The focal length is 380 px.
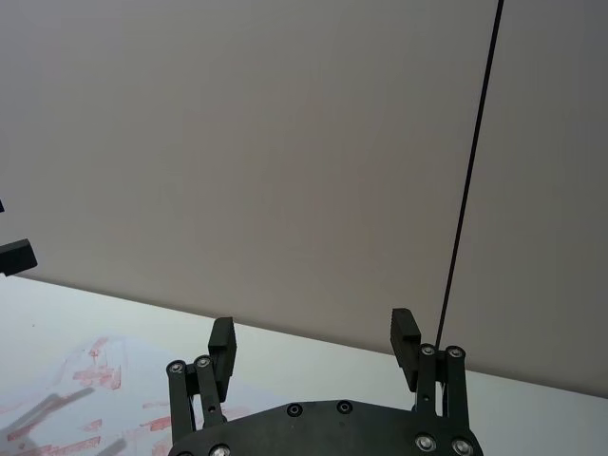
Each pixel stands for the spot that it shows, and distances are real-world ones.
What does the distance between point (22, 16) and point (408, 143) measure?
0.460 m

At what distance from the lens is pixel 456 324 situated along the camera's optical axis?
0.407 m

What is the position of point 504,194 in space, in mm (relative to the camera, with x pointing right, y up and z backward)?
(184, 31, -339)

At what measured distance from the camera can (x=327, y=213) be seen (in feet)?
1.329

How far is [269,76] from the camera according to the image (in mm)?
366

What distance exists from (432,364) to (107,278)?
0.540 meters

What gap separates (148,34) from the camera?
388mm

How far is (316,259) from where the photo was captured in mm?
432

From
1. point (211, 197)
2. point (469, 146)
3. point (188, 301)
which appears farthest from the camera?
point (188, 301)

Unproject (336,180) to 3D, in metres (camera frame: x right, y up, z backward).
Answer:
(0.035, 0.050, -0.387)

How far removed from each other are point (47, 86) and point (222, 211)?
26.7 centimetres

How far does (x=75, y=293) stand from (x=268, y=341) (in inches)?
12.13

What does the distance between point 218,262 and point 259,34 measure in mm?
270

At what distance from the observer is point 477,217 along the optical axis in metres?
0.356

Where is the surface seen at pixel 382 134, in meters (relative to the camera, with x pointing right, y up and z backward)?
(0.075, 0.089, -0.354)

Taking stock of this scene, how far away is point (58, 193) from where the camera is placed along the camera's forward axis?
0.520 meters

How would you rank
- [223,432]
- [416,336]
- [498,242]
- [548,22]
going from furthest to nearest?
[498,242] > [548,22] > [416,336] > [223,432]

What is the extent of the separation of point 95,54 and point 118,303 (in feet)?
1.069

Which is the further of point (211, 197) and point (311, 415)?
point (211, 197)

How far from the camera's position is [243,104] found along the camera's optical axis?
38.6 cm

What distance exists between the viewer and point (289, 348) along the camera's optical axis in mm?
460

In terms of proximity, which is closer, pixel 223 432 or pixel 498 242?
pixel 223 432

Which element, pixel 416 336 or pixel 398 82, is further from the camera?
pixel 398 82
